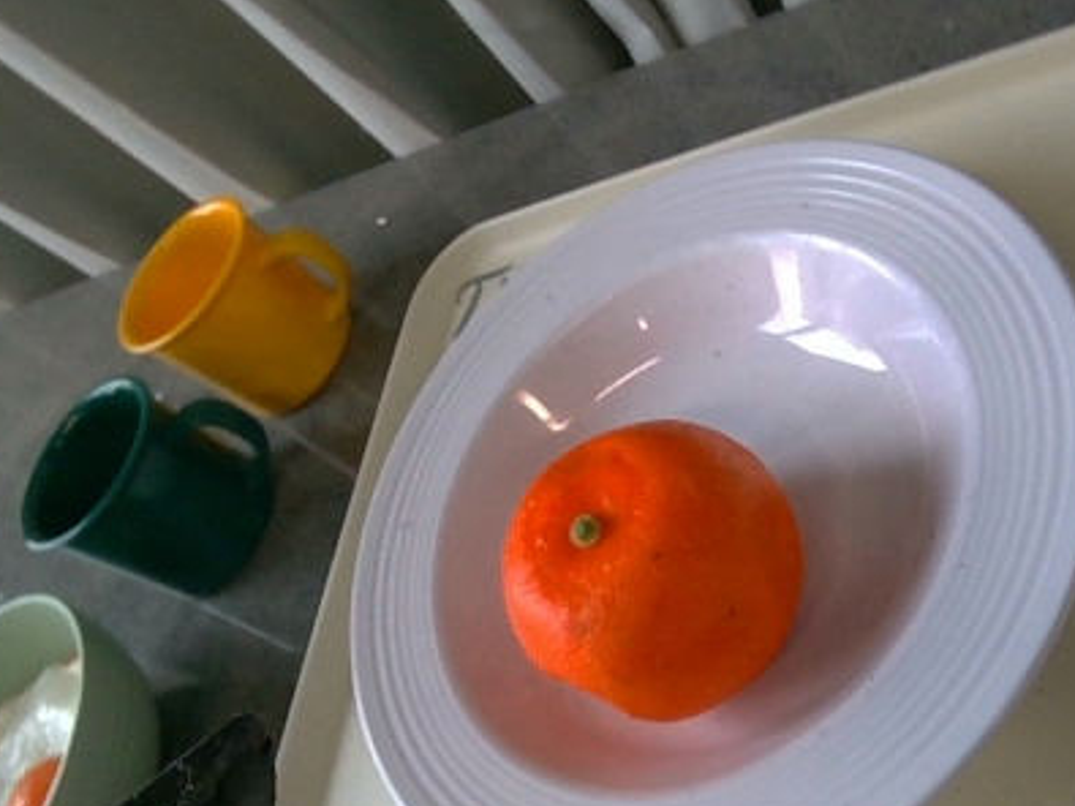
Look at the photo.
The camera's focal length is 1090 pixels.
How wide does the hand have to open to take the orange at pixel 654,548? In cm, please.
7 cm.
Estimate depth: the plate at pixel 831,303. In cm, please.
31 cm.
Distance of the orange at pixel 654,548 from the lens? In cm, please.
24 cm.
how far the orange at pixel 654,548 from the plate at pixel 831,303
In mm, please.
104 mm.
